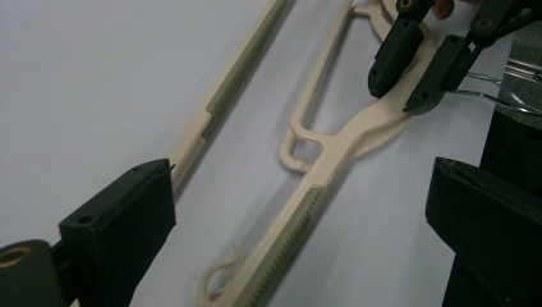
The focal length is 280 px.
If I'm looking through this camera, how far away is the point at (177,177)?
157 millimeters
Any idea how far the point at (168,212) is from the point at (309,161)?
94 millimeters
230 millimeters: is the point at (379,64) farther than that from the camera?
nope
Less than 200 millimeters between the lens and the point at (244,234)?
yep
